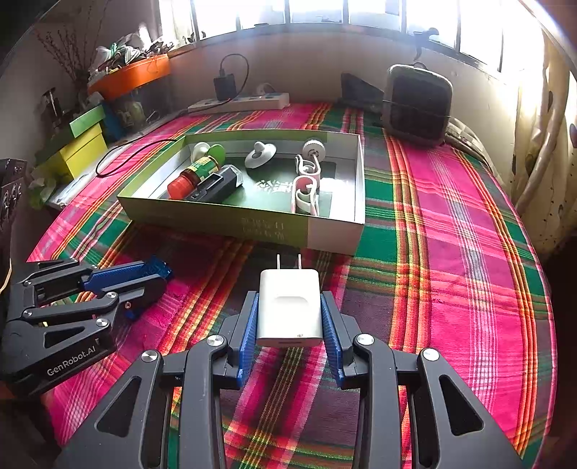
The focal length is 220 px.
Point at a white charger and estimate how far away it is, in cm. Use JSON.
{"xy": [289, 308], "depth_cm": 10.6}
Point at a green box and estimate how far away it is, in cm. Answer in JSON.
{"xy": [216, 217], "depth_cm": 16.6}
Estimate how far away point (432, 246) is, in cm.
16.4
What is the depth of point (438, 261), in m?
0.15
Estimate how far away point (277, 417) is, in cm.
9.5
